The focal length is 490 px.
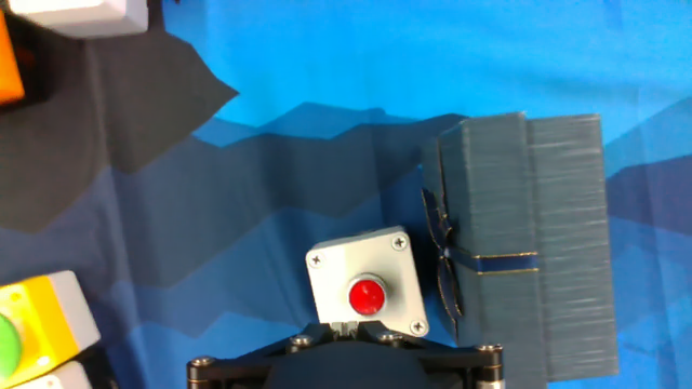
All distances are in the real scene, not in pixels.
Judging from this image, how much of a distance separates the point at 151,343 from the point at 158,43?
0.850 feet

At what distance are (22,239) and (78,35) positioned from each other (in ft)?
0.609

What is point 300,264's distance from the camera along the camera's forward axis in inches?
16.41

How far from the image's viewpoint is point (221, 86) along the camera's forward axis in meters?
0.415

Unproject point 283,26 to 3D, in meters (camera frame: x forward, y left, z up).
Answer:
(0.409, 0.056, 0.146)

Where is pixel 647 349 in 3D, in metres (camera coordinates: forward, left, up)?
(0.402, -0.244, -0.122)

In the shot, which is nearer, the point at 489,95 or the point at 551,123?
the point at 551,123

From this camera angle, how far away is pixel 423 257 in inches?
16.05

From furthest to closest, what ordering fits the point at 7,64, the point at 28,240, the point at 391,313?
the point at 28,240, the point at 7,64, the point at 391,313

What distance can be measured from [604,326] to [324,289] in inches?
6.72

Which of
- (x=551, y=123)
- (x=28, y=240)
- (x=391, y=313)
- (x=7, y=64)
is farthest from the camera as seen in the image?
(x=28, y=240)

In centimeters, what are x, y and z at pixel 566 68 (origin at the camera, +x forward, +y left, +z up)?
(39.6, -17.4, 10.7)

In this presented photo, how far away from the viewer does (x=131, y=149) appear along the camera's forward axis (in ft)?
1.384

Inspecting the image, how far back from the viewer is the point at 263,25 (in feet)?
1.347

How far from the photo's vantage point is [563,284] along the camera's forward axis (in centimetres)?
26.4

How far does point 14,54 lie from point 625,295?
0.557 metres

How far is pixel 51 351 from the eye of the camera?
376 mm

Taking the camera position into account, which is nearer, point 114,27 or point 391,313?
point 391,313

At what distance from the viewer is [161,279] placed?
1.399 feet

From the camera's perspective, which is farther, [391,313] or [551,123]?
[391,313]

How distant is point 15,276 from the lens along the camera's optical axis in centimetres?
43.6

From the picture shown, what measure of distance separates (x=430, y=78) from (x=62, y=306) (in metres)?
0.357

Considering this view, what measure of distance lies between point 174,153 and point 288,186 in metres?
0.102
